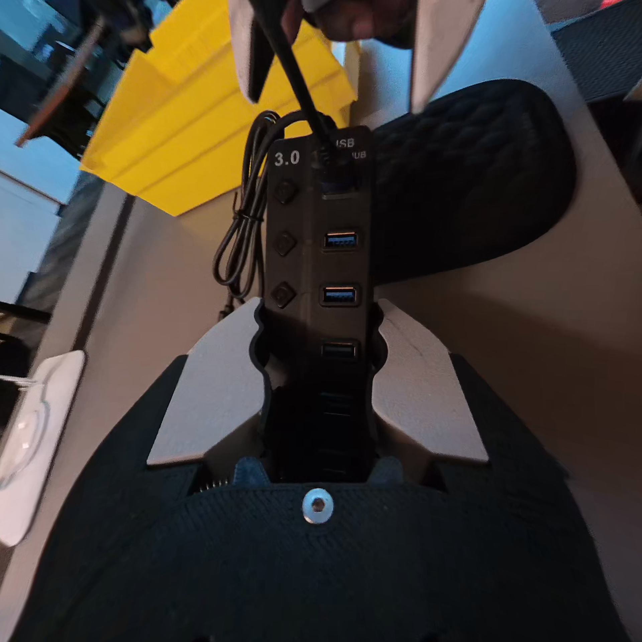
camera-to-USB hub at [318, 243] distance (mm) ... 110
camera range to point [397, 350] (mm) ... 92
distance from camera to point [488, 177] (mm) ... 148
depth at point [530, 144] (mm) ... 142
